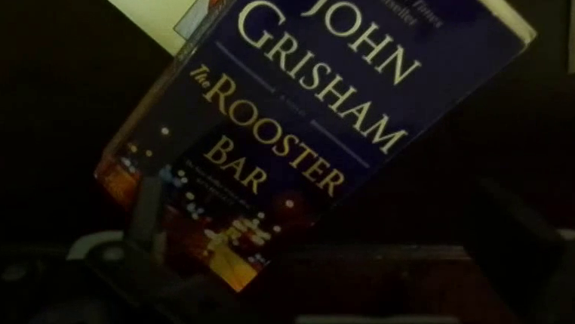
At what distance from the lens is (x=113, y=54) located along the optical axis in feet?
0.983

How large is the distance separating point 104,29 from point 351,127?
0.479 ft

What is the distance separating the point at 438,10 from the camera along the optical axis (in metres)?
0.230

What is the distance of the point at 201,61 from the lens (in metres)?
0.250

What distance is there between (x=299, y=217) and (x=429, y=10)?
4.68 inches

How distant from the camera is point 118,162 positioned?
282 mm

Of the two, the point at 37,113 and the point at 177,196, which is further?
the point at 37,113

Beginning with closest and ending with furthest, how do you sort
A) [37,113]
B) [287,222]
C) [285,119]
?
[285,119] < [287,222] < [37,113]

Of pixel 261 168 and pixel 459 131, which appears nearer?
pixel 261 168

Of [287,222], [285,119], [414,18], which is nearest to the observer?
[414,18]

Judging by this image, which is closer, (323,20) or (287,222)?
(323,20)

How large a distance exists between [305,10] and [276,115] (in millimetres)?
51

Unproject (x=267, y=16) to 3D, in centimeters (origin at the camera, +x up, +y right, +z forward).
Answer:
(6.3, -0.9, 23.7)

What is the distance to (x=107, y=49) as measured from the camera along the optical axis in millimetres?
298

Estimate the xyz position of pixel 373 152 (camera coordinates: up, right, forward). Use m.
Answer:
(0.005, 0.039, 0.266)

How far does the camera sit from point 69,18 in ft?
0.956

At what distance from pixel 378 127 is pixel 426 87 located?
2.7cm

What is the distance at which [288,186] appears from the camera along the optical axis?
0.279m

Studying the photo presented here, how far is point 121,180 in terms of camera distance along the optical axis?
28.5cm

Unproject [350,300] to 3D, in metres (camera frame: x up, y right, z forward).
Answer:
(-0.088, 0.039, 0.367)

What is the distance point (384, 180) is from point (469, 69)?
0.102m

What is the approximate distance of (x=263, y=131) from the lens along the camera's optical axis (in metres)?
0.264

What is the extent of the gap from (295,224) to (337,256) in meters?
0.070
